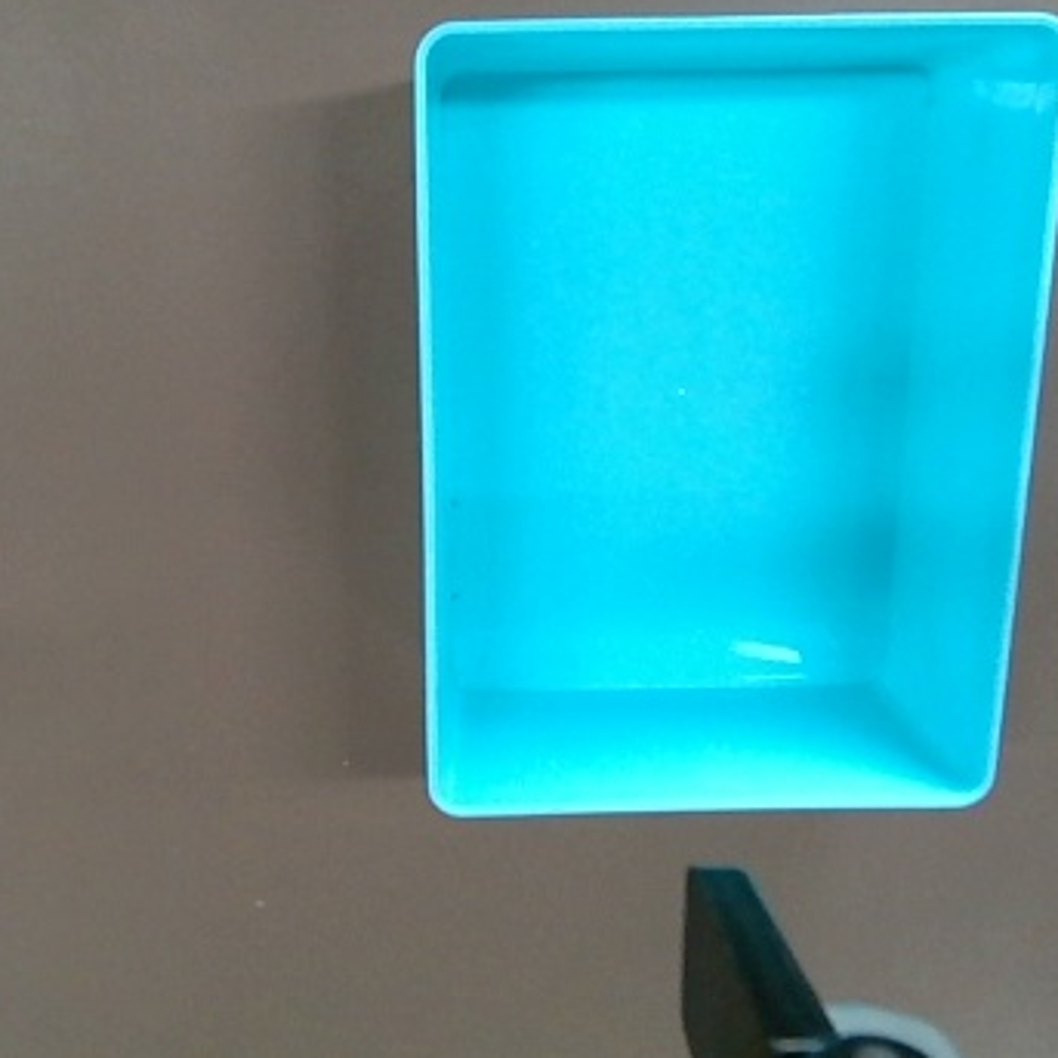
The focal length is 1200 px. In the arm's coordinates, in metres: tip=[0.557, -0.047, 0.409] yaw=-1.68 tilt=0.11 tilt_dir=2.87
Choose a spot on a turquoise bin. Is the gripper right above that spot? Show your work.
Turquoise bin: pixel (464, 408)
Where the gripper would land: (406, 394)
Error right in the image ≈ 0.027 m
Error up in the image ≈ -0.007 m
Image right, in the arm's axes = (cos(yaw), sin(yaw)) = (cos(-1.68), sin(-1.68)) = (-0.109, -0.994)
Image up, in the arm's axes = (-sin(yaw), cos(yaw)) = (0.994, -0.109)
Move = error right · image right + error up · image up = 0.027 · (-0.109, -0.994) + (-0.007) · (0.994, -0.109) = (-0.010, -0.026) m
Target = tip + move = (0.557, -0.047) + (-0.010, -0.026) = (0.547, -0.073) m
Distance to move = √((-0.010)² + (-0.026)²) = 0.028 m
Lined up (within 0.02 m)? 0.028 ≥ 0.02, so no
